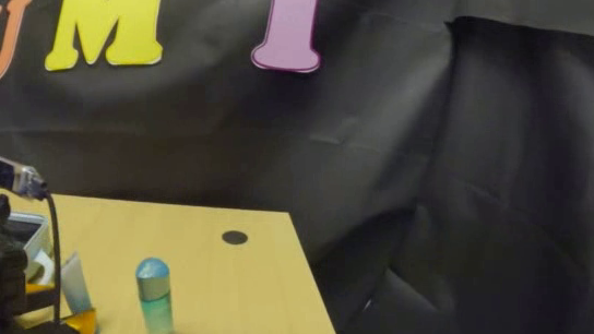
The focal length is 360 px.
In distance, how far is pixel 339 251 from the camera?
3.466 ft

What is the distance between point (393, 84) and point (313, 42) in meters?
0.25

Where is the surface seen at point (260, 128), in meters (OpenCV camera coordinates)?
(-0.089, -0.113, 0.894)

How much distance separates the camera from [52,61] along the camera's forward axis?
2.406 feet

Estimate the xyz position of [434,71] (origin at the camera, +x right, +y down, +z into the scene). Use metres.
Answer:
(0.380, -0.320, 0.940)

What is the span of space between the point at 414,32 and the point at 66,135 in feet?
3.21

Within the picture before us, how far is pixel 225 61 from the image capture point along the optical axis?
0.82 m

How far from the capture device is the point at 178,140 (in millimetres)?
868

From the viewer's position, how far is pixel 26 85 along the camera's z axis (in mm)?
733

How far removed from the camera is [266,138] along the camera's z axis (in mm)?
908

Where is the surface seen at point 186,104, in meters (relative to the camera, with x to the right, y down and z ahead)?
(-0.263, -0.181, 0.838)

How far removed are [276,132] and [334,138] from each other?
0.501 feet

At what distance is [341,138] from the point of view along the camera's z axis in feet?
3.10

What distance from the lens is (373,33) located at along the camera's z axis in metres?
0.88

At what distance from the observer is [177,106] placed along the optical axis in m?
0.83

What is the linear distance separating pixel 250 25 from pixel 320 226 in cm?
63.2

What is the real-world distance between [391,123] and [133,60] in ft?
2.24

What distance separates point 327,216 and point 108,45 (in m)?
0.78
